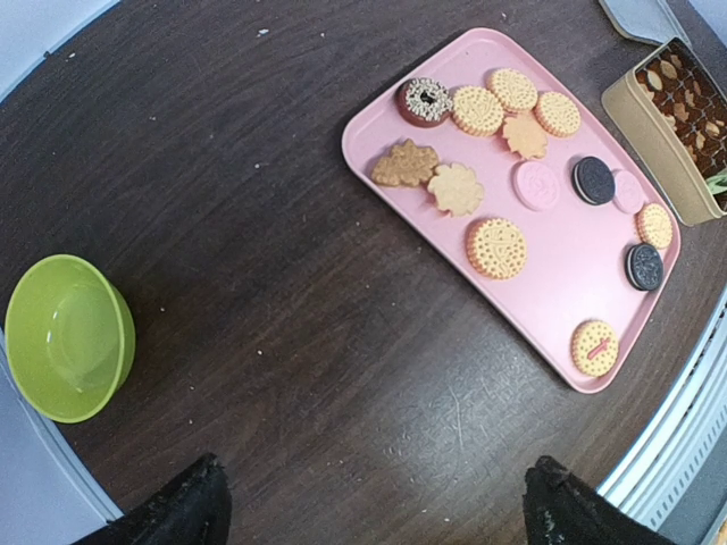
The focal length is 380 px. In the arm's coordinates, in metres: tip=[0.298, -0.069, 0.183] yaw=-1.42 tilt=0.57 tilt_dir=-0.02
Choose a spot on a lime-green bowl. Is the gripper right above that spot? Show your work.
Lime-green bowl: at (69, 324)
Where the gripper would land: (351, 391)
Error right in the picture ≈ -0.222 m
Error up in the picture ≈ 0.042 m
Picture right, in the arm's axes = (cos(yaw), sin(yaw)) = (cos(-1.42), sin(-1.42)) = (0.150, -0.989)
Picture up, in the arm's axes = (-sin(yaw), cos(yaw)) = (0.989, 0.150)
Move = error right · picture right + error up · picture up = -0.222 · (0.150, -0.989) + 0.042 · (0.989, 0.150) = (0.008, 0.226) m
New position = tip + move = (0.298, -0.069) + (0.008, 0.226) = (0.306, 0.157) m
Length of the move = √(0.008² + 0.226²) = 0.226 m
Lined up (within 0.02 m)? 0.226 ≥ 0.02, so no
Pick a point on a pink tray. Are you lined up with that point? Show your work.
Pink tray: at (571, 283)
Where the gripper would land: (351, 391)
Error right in the picture ≈ 0.185 m
Error up in the picture ≈ 0.082 m
Picture right, in the arm's axes = (cos(yaw), sin(yaw)) = (cos(-1.42), sin(-1.42)) = (0.150, -0.989)
Picture up, in the arm's axes = (-sin(yaw), cos(yaw)) = (0.989, 0.150)
Move = error right · picture right + error up · picture up = 0.185 · (0.150, -0.989) + 0.082 · (0.989, 0.150) = (0.109, -0.171) m
New position = tip + move = (0.298, -0.069) + (0.109, -0.171) = (0.407, -0.240) m
Length of the move = √(0.109² + (-0.171)²) = 0.203 m
Lined up (within 0.02 m)? 0.203 ≥ 0.02, so no
